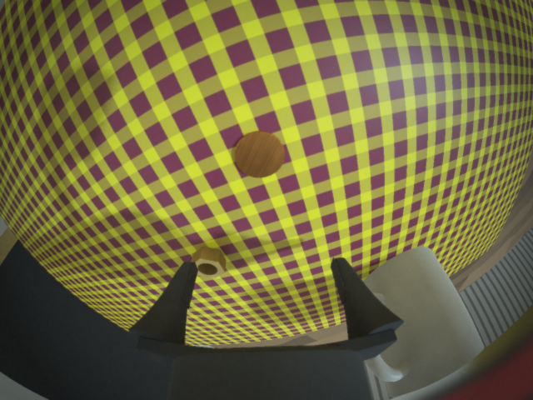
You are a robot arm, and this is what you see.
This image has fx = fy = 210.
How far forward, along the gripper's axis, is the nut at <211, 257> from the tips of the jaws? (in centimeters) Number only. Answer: 1
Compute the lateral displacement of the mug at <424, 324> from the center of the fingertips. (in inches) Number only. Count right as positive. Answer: 4
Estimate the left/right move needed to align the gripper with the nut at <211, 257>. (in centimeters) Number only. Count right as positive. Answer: -3
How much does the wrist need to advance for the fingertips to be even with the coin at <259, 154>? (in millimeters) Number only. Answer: 13
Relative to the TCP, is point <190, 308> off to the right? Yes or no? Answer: No.
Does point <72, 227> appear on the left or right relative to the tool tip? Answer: left
